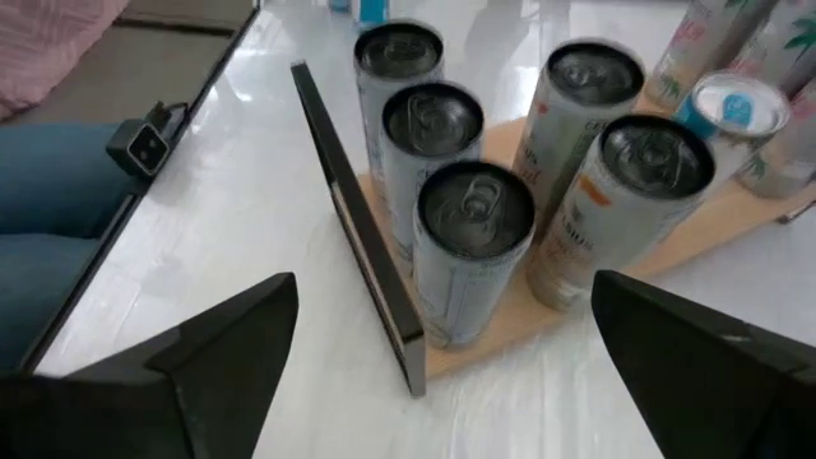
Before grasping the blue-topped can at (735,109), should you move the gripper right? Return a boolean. true
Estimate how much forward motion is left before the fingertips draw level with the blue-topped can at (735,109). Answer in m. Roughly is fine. Roughly 0.16 meters.
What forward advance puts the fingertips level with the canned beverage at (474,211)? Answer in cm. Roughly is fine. It's 9 centimeters.
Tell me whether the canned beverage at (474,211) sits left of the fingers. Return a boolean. false
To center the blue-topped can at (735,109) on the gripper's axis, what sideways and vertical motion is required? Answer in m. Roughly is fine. Aligning the claw with the blue-topped can at (735,109) in gripper coordinates takes 0.19 meters to the right and 0.04 meters up.
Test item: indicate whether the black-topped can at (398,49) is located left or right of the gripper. Left, judging by the image.
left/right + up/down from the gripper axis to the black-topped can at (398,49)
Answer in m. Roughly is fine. Move 0.02 meters to the left and 0.07 meters up.
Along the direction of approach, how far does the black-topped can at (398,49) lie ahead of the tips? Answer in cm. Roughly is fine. About 17 centimeters.
